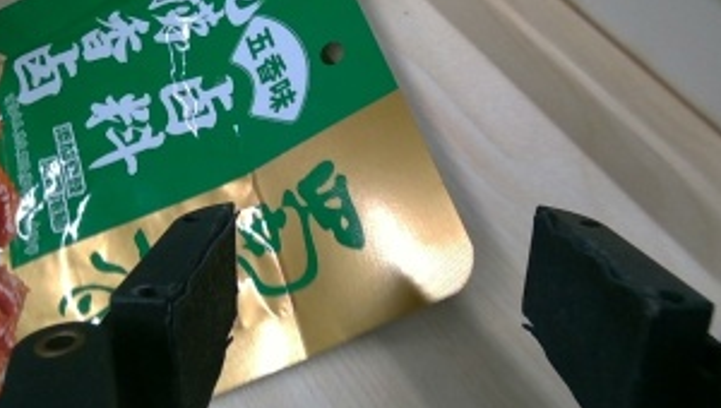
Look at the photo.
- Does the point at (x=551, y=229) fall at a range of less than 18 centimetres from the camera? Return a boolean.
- true
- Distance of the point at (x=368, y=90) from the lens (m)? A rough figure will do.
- It's roughly 0.15 metres from the lens.
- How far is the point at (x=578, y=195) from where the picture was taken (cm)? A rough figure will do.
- About 15 centimetres.
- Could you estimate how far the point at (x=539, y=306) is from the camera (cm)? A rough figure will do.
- 10 centimetres or so.
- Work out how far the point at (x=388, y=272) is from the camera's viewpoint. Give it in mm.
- It's roughly 137 millimetres from the lens.
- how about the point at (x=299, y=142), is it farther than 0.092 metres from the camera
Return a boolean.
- true
